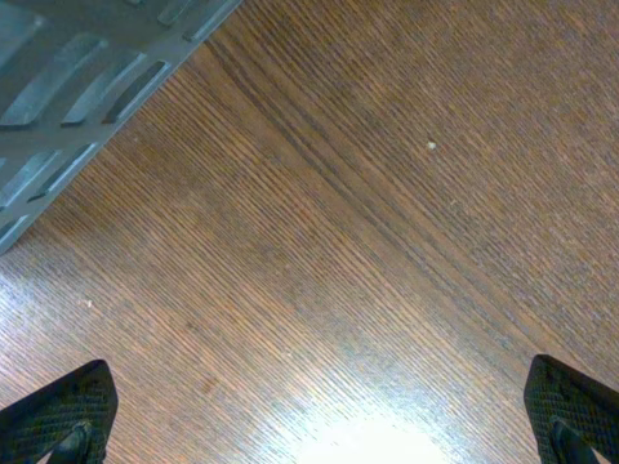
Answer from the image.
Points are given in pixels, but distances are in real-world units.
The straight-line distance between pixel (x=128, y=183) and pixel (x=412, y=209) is 5.1 inches.
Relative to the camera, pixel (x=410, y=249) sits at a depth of 7.5 inches.
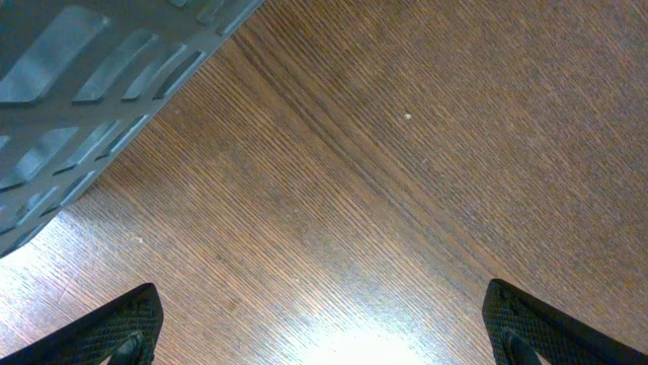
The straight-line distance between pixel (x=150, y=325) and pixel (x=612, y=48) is 9.8 inches.
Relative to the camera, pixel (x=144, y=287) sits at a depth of 3.5 inches.
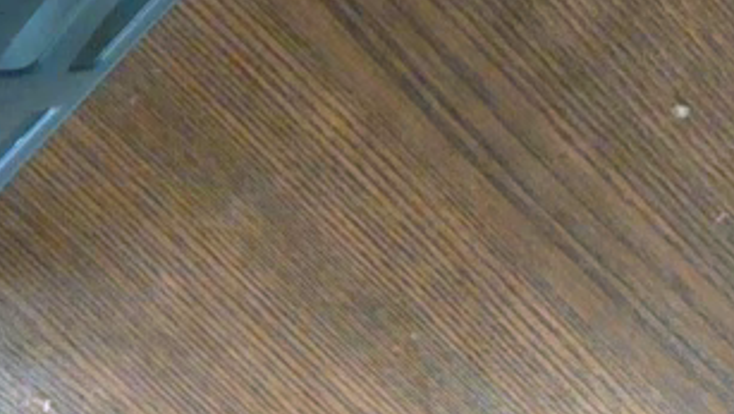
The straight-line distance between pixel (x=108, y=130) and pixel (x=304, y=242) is 2.1 inches.
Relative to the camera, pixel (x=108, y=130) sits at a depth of 7.9 inches.
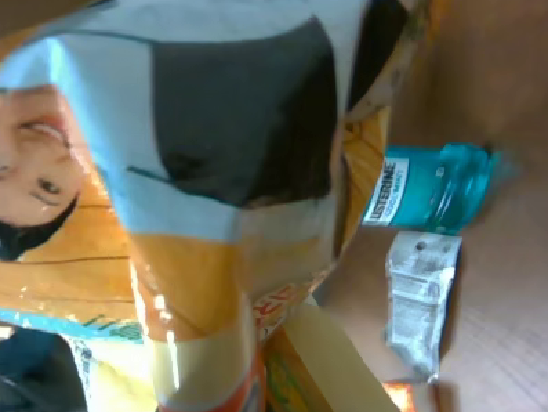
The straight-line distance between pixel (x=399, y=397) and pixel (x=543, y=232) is 8.2 inches.
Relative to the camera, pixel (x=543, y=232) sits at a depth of 13.2 inches.
